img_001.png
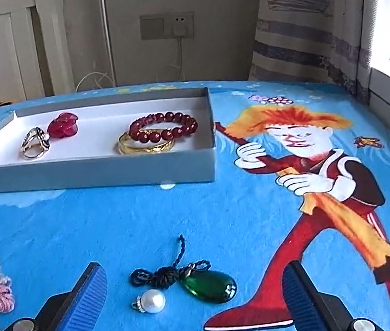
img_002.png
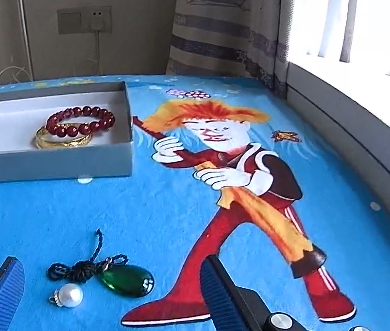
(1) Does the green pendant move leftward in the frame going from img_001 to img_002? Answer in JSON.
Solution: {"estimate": "yes"}
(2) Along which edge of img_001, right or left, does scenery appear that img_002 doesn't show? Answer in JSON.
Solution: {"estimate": "left"}
